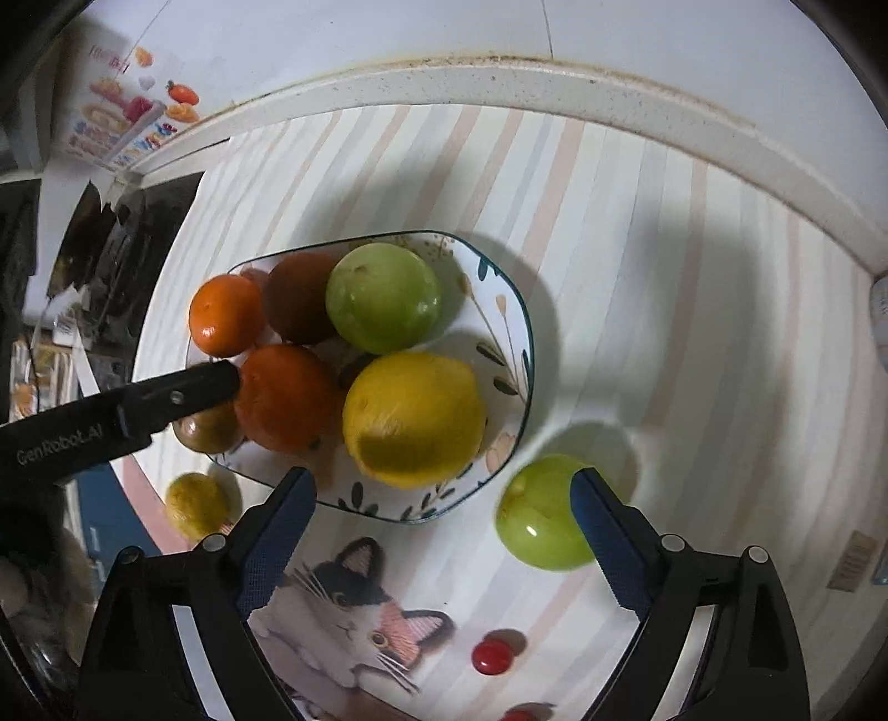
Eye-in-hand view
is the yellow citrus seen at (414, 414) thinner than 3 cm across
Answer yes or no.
No
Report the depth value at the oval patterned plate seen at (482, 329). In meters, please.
0.176 m
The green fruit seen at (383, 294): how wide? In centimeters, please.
5.4 cm
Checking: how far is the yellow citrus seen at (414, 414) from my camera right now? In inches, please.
5.2 in
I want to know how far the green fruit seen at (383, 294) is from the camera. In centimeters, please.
14.1 cm
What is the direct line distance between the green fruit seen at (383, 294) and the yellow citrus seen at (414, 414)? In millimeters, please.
52 mm
